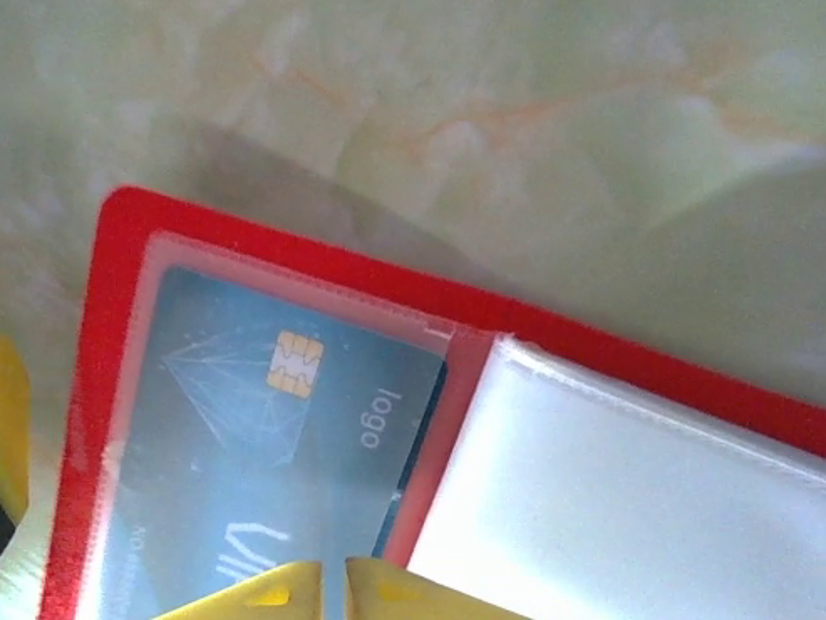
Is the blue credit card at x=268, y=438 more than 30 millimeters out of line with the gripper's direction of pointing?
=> no
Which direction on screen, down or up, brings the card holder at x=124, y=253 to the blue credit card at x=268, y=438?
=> down
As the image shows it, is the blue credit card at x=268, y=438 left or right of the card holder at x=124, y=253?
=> right
